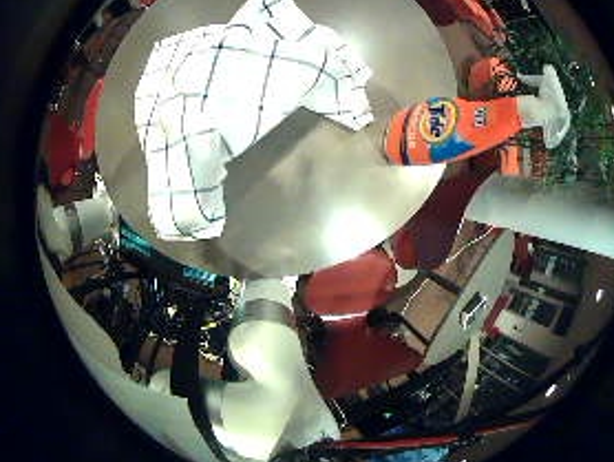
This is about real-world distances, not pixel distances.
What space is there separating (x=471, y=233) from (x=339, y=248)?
104.09 inches

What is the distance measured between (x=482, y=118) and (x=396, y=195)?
0.210 metres

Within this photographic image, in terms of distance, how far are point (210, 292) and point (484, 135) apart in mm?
550

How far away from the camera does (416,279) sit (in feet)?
5.452

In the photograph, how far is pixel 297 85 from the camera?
0.129m

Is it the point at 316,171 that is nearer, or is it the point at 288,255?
the point at 316,171

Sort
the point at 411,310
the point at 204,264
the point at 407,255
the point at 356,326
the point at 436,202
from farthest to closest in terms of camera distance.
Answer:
the point at 411,310 > the point at 356,326 > the point at 407,255 > the point at 436,202 > the point at 204,264

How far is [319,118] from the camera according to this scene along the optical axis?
0.737ft

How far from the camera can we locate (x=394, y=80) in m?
0.214

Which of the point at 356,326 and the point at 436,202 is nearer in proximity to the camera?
the point at 436,202

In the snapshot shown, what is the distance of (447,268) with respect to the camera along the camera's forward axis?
1765 millimetres

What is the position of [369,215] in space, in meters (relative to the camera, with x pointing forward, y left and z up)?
(0.289, -0.114, 0.026)

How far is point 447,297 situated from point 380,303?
1.914 meters

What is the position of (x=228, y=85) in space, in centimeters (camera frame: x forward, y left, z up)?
(11.2, 8.2, 12.8)

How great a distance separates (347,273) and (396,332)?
99.8cm

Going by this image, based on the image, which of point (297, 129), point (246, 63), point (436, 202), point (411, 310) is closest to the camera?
point (246, 63)

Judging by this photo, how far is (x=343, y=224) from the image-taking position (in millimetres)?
285

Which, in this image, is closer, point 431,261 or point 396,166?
point 396,166

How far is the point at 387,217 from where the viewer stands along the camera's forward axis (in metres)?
0.296

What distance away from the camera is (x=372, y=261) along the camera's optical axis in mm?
768

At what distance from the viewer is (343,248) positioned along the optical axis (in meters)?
0.298

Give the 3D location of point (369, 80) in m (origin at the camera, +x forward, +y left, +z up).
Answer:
(0.211, -0.107, 0.274)

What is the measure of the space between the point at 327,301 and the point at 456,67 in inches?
116.90
